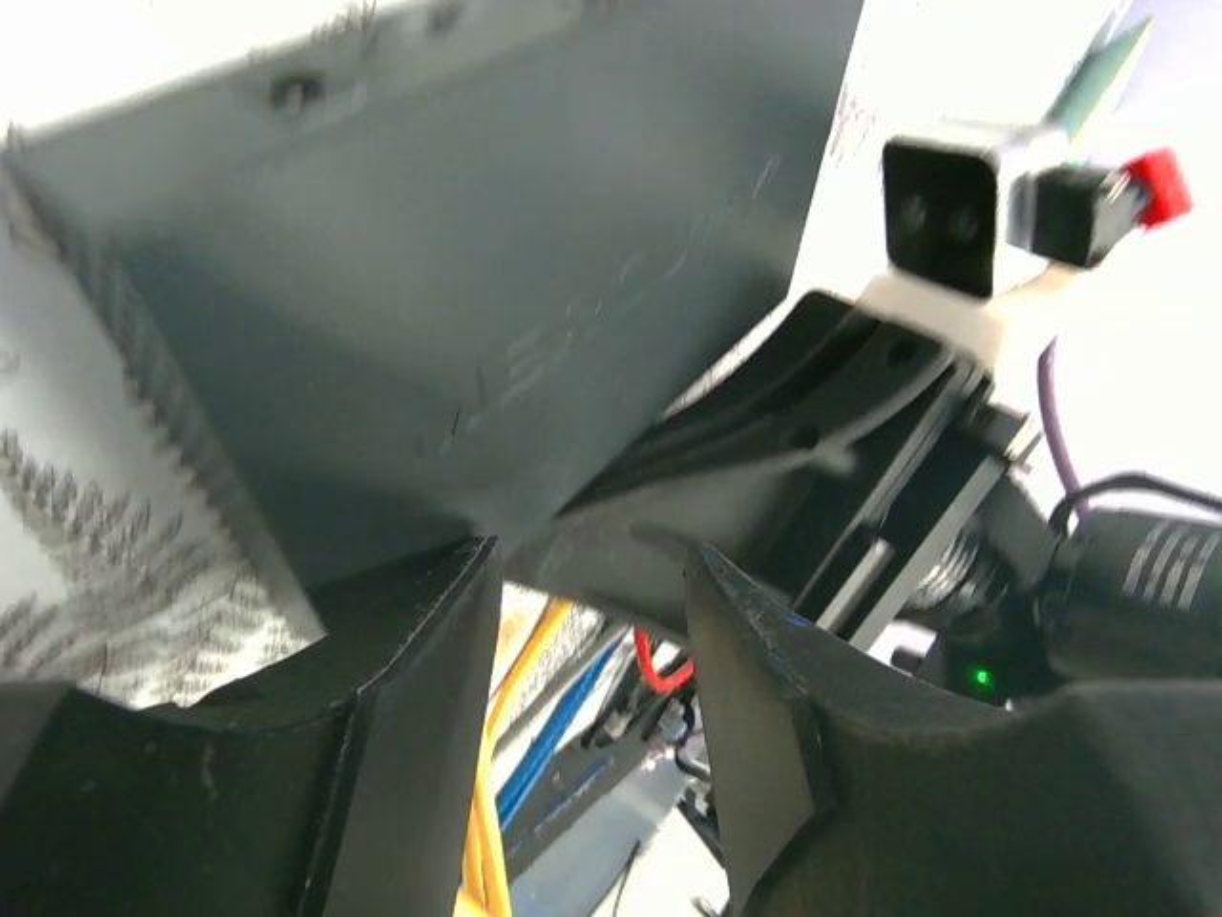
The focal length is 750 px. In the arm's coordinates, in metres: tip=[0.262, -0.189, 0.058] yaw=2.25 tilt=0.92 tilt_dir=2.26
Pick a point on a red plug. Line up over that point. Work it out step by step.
Red plug: at (1156, 170)
Spot straight below the gripper: (514, 507)
Offset right in the image ≈ 0.146 m
Offset up in the image ≈ 0.038 m
Image right, in the arm's axes = (cos(yaw), sin(yaw)) = (cos(2.25), sin(2.25)) = (-0.628, 0.778)
Image up, in the arm's axes = (-sin(yaw), cos(yaw)) = (-0.778, -0.628)
Move = offset right × image right + offset up × image up = 0.146 × (-0.628, 0.778) + 0.038 × (-0.778, -0.628) = (-0.121, 0.090) m
New position = tip + move = (0.262, -0.189) + (-0.121, 0.090) = (0.141, -0.099) m
Length of the move = √((-0.121)² + 0.090²) = 0.151 m
Already lined up (within 0.02 m)? 0.151 ≥ 0.02, so no
